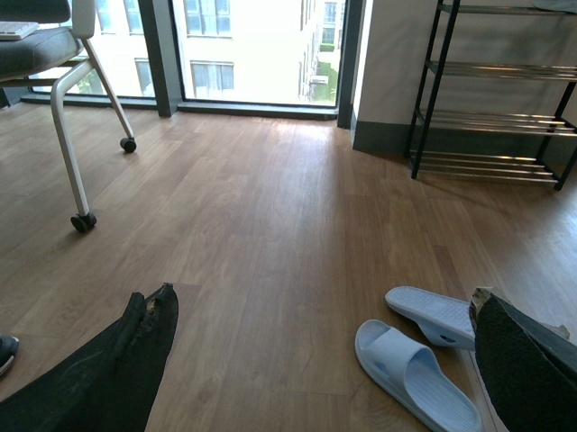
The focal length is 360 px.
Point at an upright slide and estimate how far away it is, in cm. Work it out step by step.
Location: (415, 374)
Endpoints: (400, 402), (436, 360)
Apparent span = √((436 - 400)² + (402 - 360)²) = 55 px
Actual span ≈ 9.2 cm
Distance = focal length · actual span / apparent span = 360 · 9.2 / 55 = 60.2 cm
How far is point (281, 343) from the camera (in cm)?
67.4
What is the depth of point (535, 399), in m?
0.075
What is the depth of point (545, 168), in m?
1.311
